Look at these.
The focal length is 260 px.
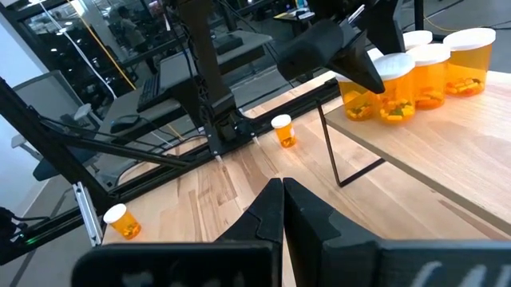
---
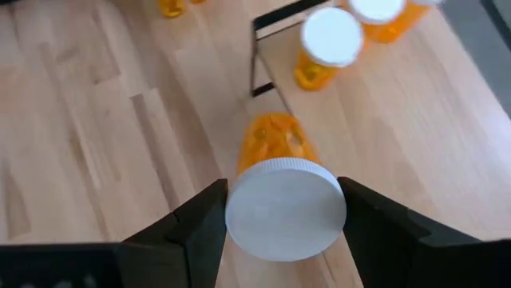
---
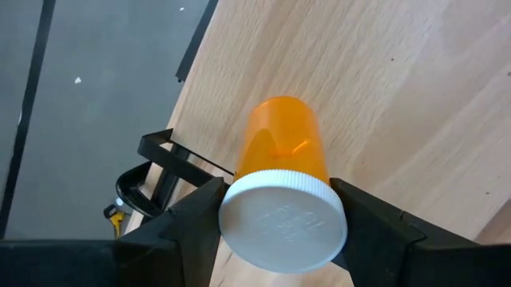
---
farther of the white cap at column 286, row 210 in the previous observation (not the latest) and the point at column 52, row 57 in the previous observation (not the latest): the point at column 52, row 57 in the previous observation (not the latest)
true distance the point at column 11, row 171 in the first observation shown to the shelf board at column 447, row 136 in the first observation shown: 133.2 in
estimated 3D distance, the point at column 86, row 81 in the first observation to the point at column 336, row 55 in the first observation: 152.4 in
